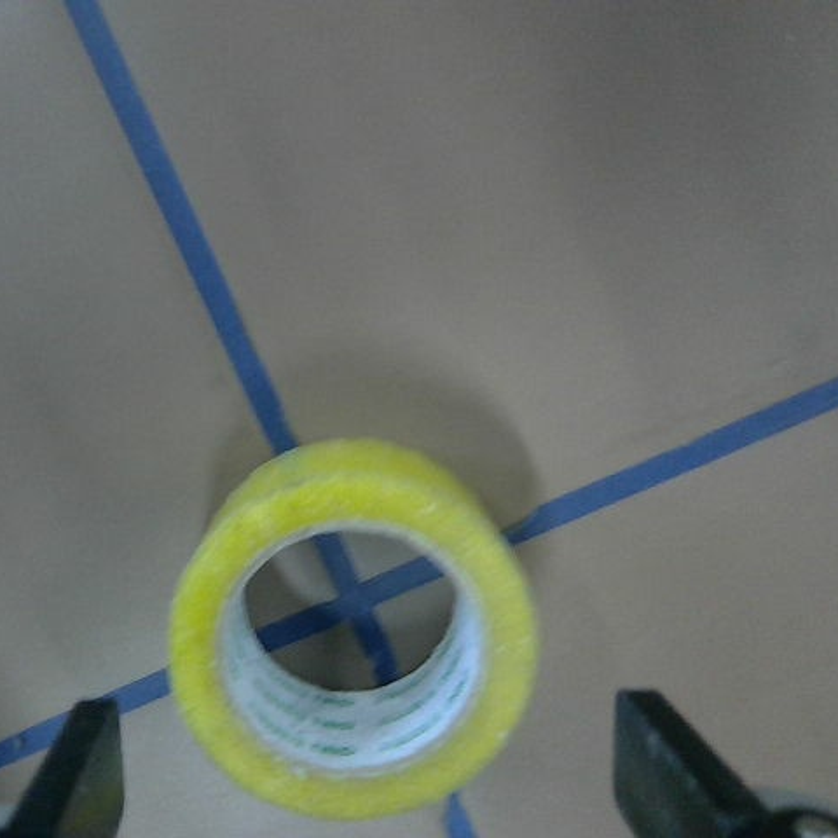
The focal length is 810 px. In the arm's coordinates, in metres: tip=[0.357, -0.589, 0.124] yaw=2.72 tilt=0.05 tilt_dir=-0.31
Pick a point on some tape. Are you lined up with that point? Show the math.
Tape: at (355, 755)
Going straight down, the gripper lands at: (356, 549)
Gap right in the picture ≈ -0.001 m
Gap up in the picture ≈ -0.056 m
Picture right, in the arm's axes = (cos(yaw), sin(yaw)) = (cos(2.72), sin(2.72)) = (-0.912, 0.409)
Picture up, in the arm's axes = (-sin(yaw), cos(yaw)) = (-0.409, -0.912)
Move = gap right × picture right + gap up × picture up = -0.001 × (-0.912, 0.409) + (-0.056) × (-0.409, -0.912) = (0.024, 0.051) m
Goal = tip + move = (0.357, -0.589) + (0.024, 0.051) = (0.381, -0.538) m
Distance to move = √(0.024² + 0.051²) = 0.056 m
Lined up (within 0.02 m)? 0.056 ≥ 0.02, so no
